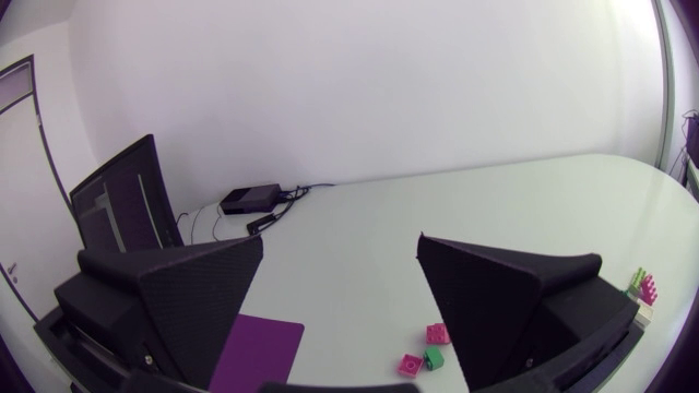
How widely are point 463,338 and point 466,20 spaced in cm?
78.8

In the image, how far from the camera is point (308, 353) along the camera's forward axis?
357 mm

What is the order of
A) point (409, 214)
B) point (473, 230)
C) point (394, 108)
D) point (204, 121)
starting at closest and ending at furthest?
1. point (473, 230)
2. point (409, 214)
3. point (394, 108)
4. point (204, 121)

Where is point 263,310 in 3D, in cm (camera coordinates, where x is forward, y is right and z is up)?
(46.8, -16.1, -28.9)

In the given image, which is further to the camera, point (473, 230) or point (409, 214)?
point (409, 214)

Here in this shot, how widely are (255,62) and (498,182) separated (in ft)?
2.90

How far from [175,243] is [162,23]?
0.96 meters

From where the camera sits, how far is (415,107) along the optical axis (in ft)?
2.37

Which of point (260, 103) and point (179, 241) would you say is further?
point (260, 103)

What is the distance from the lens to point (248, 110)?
0.85m

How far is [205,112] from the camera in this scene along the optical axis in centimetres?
89.2

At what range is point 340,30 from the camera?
0.66 meters

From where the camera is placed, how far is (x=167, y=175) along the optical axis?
112.6 centimetres

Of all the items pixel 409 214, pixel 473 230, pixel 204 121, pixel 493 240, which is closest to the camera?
pixel 493 240

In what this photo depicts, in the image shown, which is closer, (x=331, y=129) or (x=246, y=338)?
(x=246, y=338)

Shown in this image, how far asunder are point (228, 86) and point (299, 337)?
83.7 centimetres

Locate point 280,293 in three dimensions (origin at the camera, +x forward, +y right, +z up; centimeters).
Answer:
(50.8, -13.0, -26.0)

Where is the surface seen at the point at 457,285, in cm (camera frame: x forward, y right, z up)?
(7.4, 4.2, -3.8)

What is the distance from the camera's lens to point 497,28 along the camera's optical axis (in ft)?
1.75

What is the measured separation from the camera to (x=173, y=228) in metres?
0.48

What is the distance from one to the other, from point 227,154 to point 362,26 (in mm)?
710

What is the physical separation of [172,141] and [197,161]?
191 millimetres

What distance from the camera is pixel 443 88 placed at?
672 millimetres
